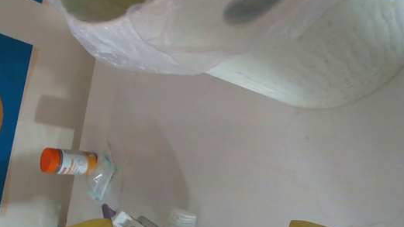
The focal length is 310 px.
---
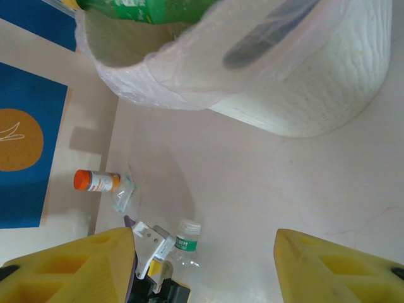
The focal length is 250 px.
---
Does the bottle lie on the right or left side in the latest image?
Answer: Left
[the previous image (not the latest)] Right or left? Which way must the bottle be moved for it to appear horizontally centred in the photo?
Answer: Right
